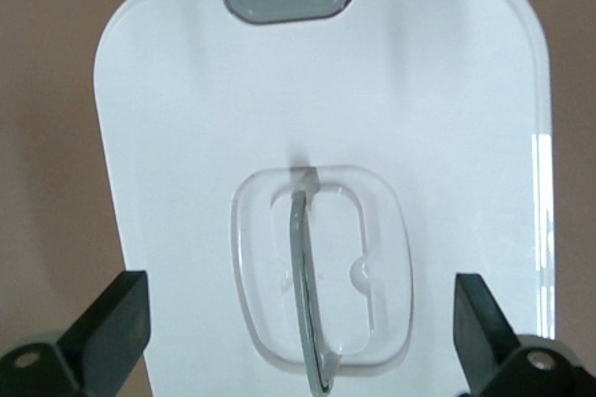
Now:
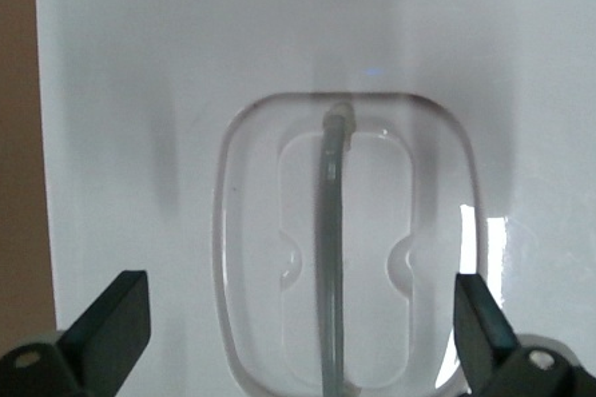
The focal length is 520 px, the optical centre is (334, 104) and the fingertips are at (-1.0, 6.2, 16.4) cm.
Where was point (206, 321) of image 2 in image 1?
[235, 315]
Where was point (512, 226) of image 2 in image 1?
[428, 248]
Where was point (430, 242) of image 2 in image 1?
[378, 260]
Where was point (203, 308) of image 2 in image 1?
[232, 306]
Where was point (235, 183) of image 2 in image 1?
[244, 227]
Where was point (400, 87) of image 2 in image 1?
[346, 161]
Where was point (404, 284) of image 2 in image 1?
[362, 287]
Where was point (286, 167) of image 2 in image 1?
[276, 215]
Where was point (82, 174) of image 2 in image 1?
[143, 219]
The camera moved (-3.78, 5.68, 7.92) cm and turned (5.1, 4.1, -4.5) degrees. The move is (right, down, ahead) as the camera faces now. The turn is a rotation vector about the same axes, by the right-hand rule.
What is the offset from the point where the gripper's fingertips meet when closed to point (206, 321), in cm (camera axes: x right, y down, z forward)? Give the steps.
Match in image 1: (235, 315)
Lens distortion: small
Without the rotation = (235, 315) rotated by (-5.1, -4.1, 4.5) degrees = (172, 365)
Disparity in y = 365 - 321 = 44 px
Pixels from centre = 365 - 104 = 261 px
Depth = (focal length * move down - pixels from centre * move ahead) / disparity = (520 * 5.68 - 261 * 7.92) / 44 = (2953.6 - 2067.12) / 44 = 886.48 / 44 = 20.1 cm
Right of the camera = (x - centre x) * depth / focal length = (206 - 334) * 20.1 / 520 = -4.9 cm
Down from the camera = (y - centre y) * depth / focal length = (321 - 104) * 20.1 / 520 = 8.4 cm
From the fingertips = (right, down, depth) - fingertips = (-4.9, 8.4, 20.1) - (-1.0, 6.2, 16.4) = (-3.9, 2.2, 3.7) cm
Between the fingers? no
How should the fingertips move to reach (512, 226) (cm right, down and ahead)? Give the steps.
Match in image 1: (428, 248)
Lens distortion: small
Without the rotation = (428, 248) rotated by (-5.1, -4.1, 4.5) degrees = (379, 303)
Disparity in x = 379 - 512 = -133 px
Pixels from centre = 379 - 334 = 45 px
Depth = (focal length * move right - pixels from centre * move ahead) / disparity = (520 * (-3.78) - 45 * 7.92) / (-133) = (-1965.6 - 356.4) / (-133) = -2322 / (-133) = 17.5 cm
Right of the camera = (x - centre x) * depth / focal length = (512 - 334) * 17.5 / 520 = 6.0 cm
Down from the camera = (y - centre y) * depth / focal length = (226 - 104) * 17.5 / 520 = 4.1 cm
From the fingertips = (right, down, depth) - fingertips = (6.0, 4.1, 17.5) - (-1.0, 6.2, 16.4) = (7.0, -2.1, 1.1) cm
Between the fingers? no
